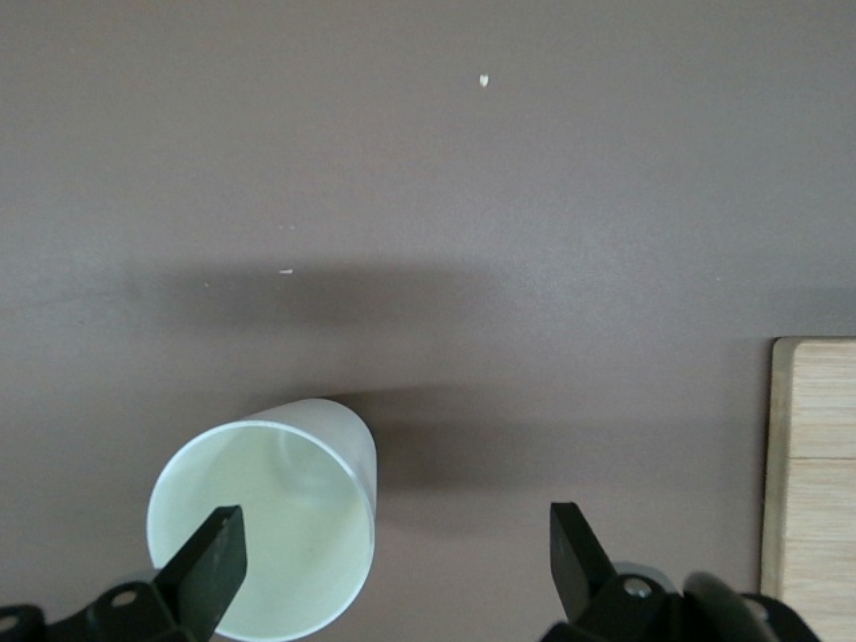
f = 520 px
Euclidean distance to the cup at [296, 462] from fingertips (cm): 9.9
